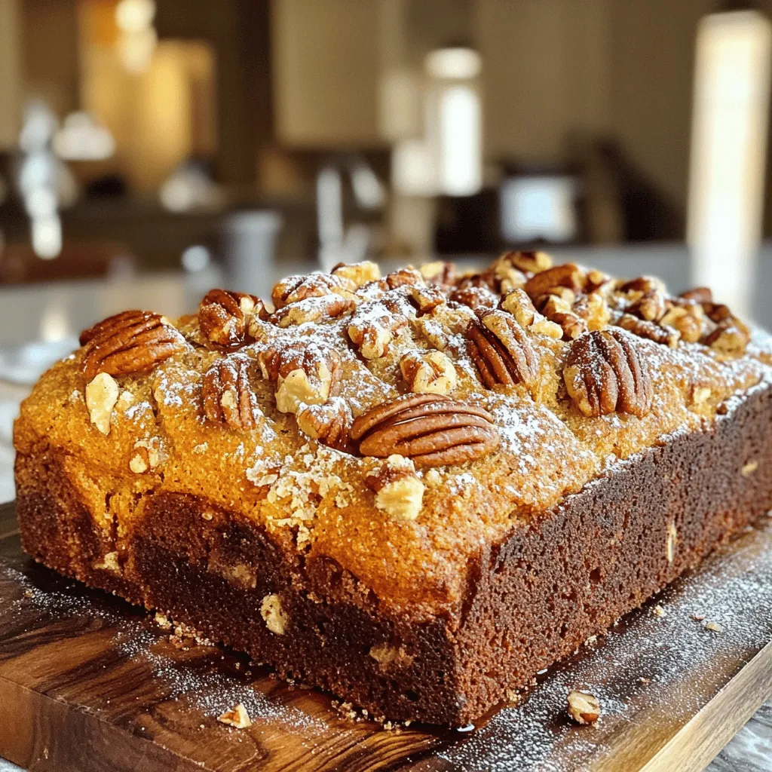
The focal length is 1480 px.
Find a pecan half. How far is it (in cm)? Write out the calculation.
Pixel: (425, 430)
Edges: (351, 428), (497, 433)
Size in the image = sqrt((497 - 351)^2 + (433 - 428)^2) = 146 px
Actual size: about 3.2 cm
Distance from the camera = focal length * actual size / size in the image = 1480 * 3.2 / 146 = 32.4 cm
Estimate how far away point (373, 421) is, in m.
0.322
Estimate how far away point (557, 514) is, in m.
0.328
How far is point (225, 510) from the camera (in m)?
0.328
